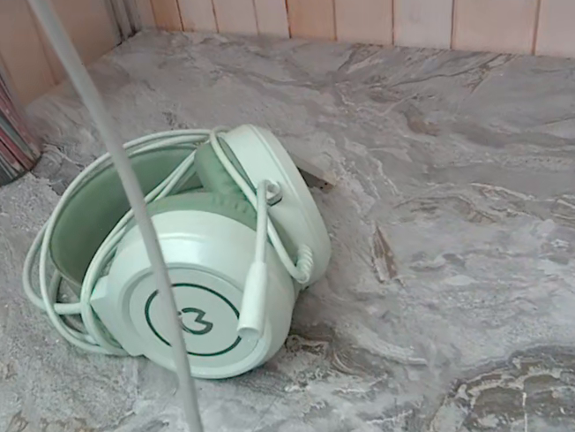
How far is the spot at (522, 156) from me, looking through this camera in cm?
45.5 centimeters.
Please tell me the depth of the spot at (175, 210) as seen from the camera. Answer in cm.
28.9 centimeters.
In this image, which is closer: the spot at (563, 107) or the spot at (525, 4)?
The spot at (563, 107).
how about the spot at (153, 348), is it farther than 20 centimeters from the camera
Yes.
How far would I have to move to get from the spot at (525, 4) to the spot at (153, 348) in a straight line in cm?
47.5 centimeters.
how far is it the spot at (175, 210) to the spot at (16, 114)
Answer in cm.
34.7 centimeters.
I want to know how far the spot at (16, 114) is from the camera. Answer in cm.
55.0 centimeters.
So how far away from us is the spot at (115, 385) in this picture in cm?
34.0 centimeters.
